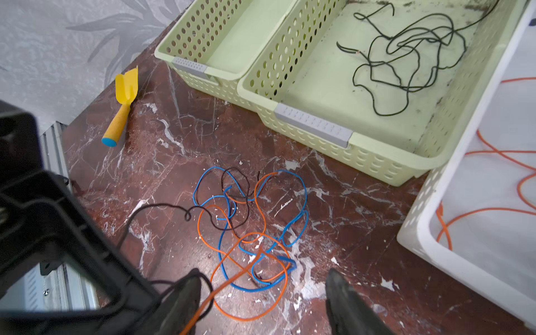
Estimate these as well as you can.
Input: Which edge of the photo, right or left, is the white perforated plastic basket near [484, 263] farther from?
Output: left
Input: On which side should I place a label so it stays clear of the white perforated plastic basket near [484, 263], left or right?
Output: left
